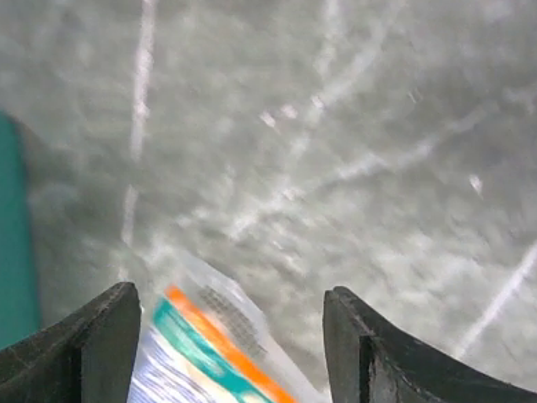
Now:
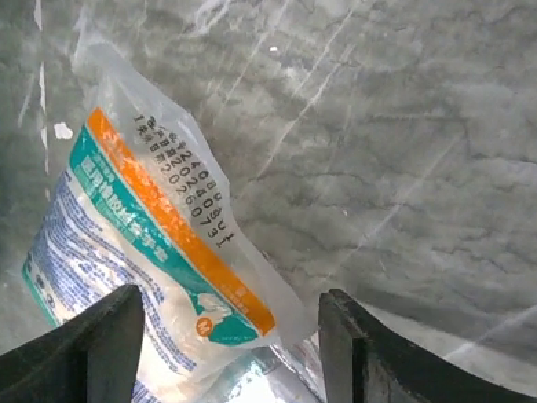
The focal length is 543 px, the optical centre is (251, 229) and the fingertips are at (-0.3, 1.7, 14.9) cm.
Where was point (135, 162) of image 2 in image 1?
[198, 313]
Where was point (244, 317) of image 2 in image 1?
out of view
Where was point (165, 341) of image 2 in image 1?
out of view
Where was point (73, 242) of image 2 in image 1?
[154, 374]
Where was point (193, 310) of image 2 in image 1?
out of view
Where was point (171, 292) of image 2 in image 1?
[222, 397]
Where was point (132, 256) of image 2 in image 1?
[194, 376]
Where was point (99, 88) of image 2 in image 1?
[171, 274]
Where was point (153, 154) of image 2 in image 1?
[209, 306]
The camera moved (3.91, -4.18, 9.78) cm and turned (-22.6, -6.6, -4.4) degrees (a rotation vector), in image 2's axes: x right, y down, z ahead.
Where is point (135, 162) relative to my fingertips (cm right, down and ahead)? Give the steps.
Same point in image 1: (198, 313)
Lens distortion: small
With the camera's turn undone = (198, 313) rotated by (22.6, 6.6, 4.4) degrees = (263, 94)
Parallax in x = 263 - 135 = 128 px
Pixels from centre = 263 - 251 = 12 px
Depth = (focal length × move right - pixels from centre × move ahead) / parallax = (543 × 3.91 - 12 × 9.78) / 128 = (2123.13 - 117.36) / 128 = 2005.77 / 128 = 15.7 cm
Right of the camera = (x - centre x) × depth / focal length = (135 - 251) × 15.7 / 543 = -3.4 cm
Down from the camera = (y - centre y) × depth / focal length = (162 - 229) × 15.7 / 543 = -1.9 cm
Offset = (right, down, depth) - fingertips = (-3.4, -1.9, 15.7) - (-0.3, 1.7, 14.9) = (-3.1, -3.6, 0.8) cm
Would the fingertips close on that exact spot? no
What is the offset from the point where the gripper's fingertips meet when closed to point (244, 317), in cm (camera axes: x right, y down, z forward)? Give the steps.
Same point in image 1: out of view, so can't triangulate
Depth ≈ 14.7 cm
Right of the camera = (x - centre x) × depth / focal length = (244 - 251) × 14.7 / 543 = -0.2 cm
Down from the camera = (y - centre y) × depth / focal length = (317 - 229) × 14.7 / 543 = 2.4 cm
Offset = (right, down, depth) - fingertips = (-0.2, 2.4, 14.7) - (-0.3, 1.7, 14.9) = (0.1, 0.7, -0.2) cm
Would the fingertips close on that exact spot? yes
